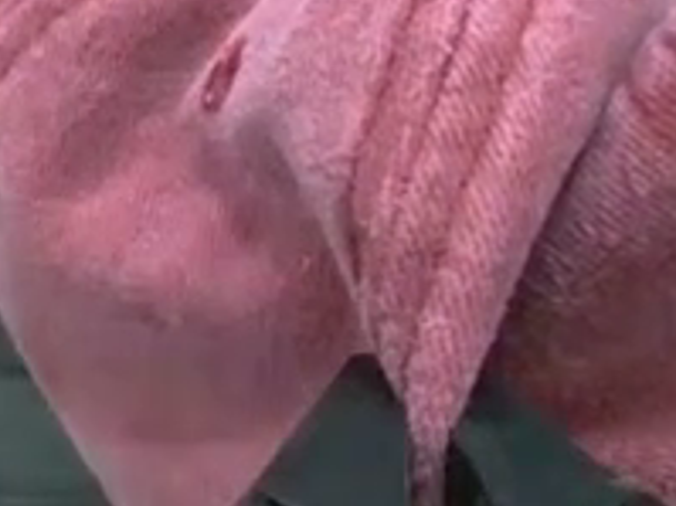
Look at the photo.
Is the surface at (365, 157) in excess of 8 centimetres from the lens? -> Yes.
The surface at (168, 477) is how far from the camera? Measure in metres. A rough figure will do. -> 0.12 metres.
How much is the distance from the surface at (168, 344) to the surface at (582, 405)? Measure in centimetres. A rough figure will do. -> 4 centimetres.
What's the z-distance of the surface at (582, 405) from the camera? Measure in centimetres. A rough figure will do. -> 11 centimetres.
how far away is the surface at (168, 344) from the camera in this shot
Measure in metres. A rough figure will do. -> 0.12 metres.
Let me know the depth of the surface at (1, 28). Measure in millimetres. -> 120 millimetres.
